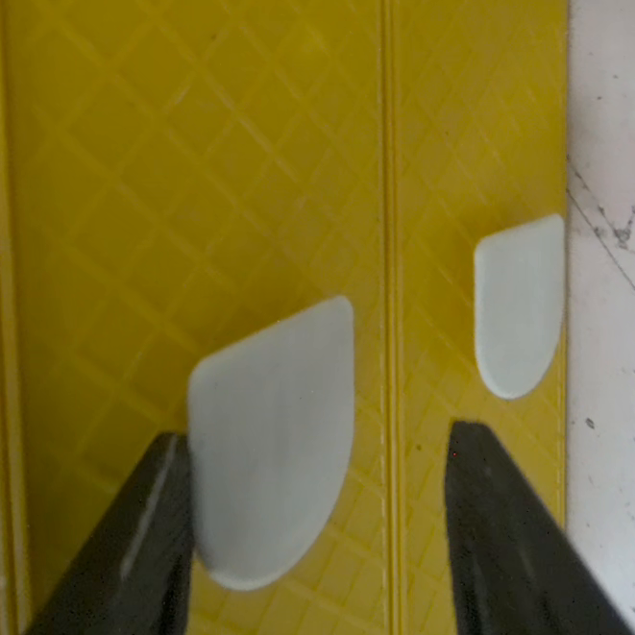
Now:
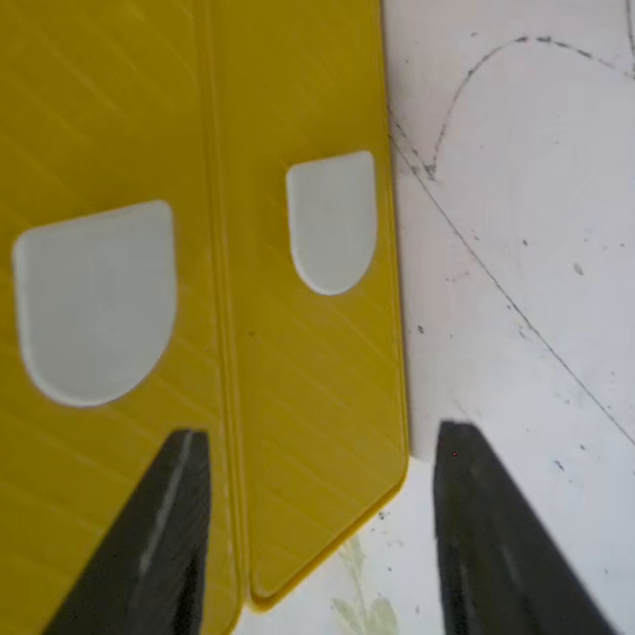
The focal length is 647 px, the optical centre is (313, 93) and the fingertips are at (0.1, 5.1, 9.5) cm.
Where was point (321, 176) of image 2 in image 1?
[511, 251]
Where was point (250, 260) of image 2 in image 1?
[422, 356]
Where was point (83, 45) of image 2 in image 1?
[256, 88]
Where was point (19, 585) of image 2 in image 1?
out of view
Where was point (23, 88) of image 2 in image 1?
[185, 151]
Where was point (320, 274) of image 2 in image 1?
[504, 376]
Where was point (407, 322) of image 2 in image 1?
[572, 412]
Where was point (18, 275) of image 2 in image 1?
[193, 421]
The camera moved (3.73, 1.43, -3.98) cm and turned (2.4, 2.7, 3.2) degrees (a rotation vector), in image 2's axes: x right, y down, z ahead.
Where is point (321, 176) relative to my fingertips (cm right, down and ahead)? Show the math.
In image 1: (511, 251)
Lens distortion: small
Corrected for the turn = (511, 251) rotated by (-2.4, -2.7, -3.2) degrees = (489, 267)
Parallax in x = 489 - 321 = 168 px
Pixels from centre = 489 - 313 = 176 px
Depth = (focal length * move right - pixels from centre * move ahead) / parallax = (647 * 3.73 - 176 * (-3.98)) / 168 = (2413.31 - (-700.48)) / 168 = 3113.79 / 168 = 18.5 cm
Right of the camera ~ 0.2 cm
Down from the camera ~ 2.2 cm
From the fingertips = (right, down, depth) - fingertips = (0.2, 2.2, 18.5) - (0.1, 5.1, 9.5) = (0.1, -2.9, 9.0) cm
Is that point where the fingertips would close? no
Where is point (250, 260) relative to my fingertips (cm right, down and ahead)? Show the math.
In image 1: (422, 356)
Lens distortion: small
Corrected for the turn = (422, 356) rotated by (-2.4, -2.7, -3.2) degrees = (408, 380)
Parallax in x = 408 - 250 = 158 px
Pixels from centre = 408 - 313 = 95 px
Depth = (focal length * move right - pixels from centre * move ahead) / parallax = (647 * 3.73 - 95 * (-3.98)) / 158 = (2413.31 - (-378.1)) / 158 = 2791.41 / 158 = 17.7 cm
Right of the camera ~ -1.7 cm
Down from the camera ~ 4.3 cm
From the fingertips = (right, down, depth) - fingertips = (-1.7, 4.3, 17.7) - (0.1, 5.1, 9.5) = (-1.8, -0.8, 8.2) cm
Is that point where the fingertips would close? no
